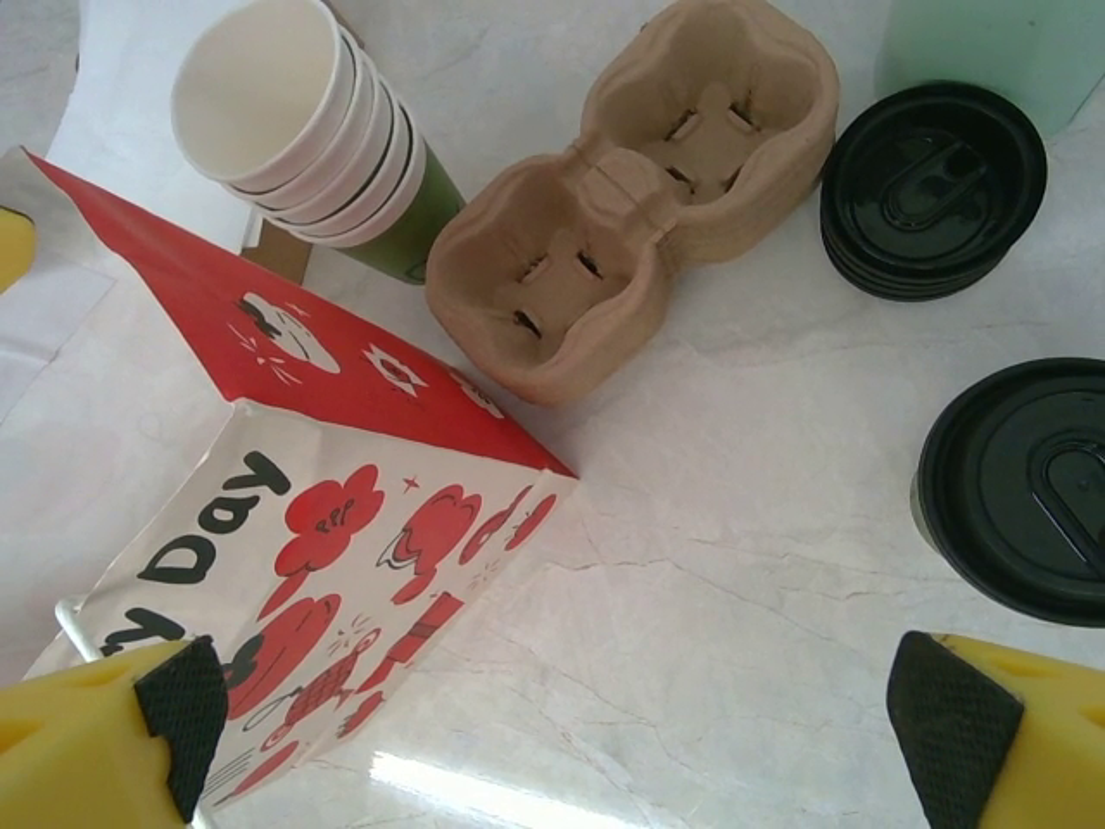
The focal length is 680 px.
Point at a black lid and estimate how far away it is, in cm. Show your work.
Pixel: (938, 173)
Edge pixels: (934, 85), (934, 297)
Apparent span = 297 - 85 = 212 px
True span ~ 9.6 cm
Distance = focal length * true span / apparent span = 680 * 9.6 / 212 = 30.8 cm
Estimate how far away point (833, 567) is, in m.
0.341
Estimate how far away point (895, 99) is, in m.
0.309
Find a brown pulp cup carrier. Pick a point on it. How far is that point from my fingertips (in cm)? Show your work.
Where the fingertips would meet: at (555, 672), depth ~ 9.3 cm
Brown pulp cup carrier: at (703, 142), depth ~ 35.2 cm
Ahead = object depth - fingertip depth = 35.2 - 9.3 = 25.9 cm
Right of the fingertips ~ 8.1 cm
Down from the fingertips ~ -17.8 cm
Distance = sqrt(ahead**2 + right**2 + down**2) = sqrt(25.9**2 + 8.1**2 + (-17.8)**2) = 32.5 cm
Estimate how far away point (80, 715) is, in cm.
6.9
